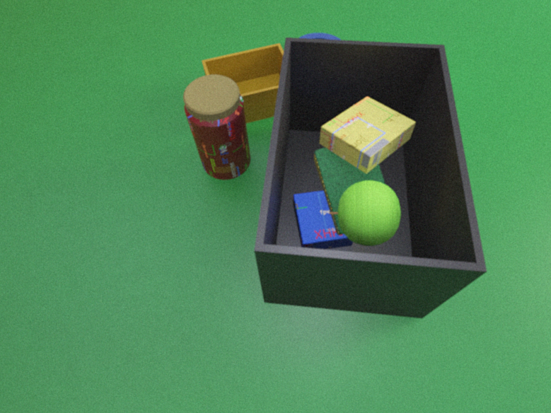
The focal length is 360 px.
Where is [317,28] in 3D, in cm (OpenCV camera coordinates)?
(8.6, -36.7, 75.3)

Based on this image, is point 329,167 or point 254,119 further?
point 254,119

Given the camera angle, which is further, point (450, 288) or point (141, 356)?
point (141, 356)

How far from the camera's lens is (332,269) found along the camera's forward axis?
343 millimetres

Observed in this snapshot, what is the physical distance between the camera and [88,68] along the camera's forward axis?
708 mm

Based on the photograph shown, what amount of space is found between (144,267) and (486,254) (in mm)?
468

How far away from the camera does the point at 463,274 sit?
319 millimetres

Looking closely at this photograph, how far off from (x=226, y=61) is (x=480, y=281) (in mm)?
519

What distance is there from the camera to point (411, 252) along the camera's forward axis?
1.633 feet

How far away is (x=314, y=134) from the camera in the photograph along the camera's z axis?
607 millimetres

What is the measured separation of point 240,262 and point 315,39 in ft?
1.013

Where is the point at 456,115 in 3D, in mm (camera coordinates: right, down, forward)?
(198, -99, 398)

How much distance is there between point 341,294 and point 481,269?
14.7 centimetres

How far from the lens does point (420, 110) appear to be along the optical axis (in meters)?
0.511

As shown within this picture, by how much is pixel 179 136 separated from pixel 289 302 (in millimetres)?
338

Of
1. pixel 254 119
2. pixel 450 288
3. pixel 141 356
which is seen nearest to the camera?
pixel 450 288

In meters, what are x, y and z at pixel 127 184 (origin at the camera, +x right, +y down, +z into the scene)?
(-0.231, -0.035, 0.570)

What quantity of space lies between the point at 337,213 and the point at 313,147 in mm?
206

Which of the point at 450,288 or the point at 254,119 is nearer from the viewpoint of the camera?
the point at 450,288

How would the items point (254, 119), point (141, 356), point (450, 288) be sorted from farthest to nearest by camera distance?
point (254, 119) > point (141, 356) > point (450, 288)

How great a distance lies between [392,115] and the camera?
1.435 ft

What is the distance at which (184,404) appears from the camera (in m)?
0.415

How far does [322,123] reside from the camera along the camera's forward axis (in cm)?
59.2
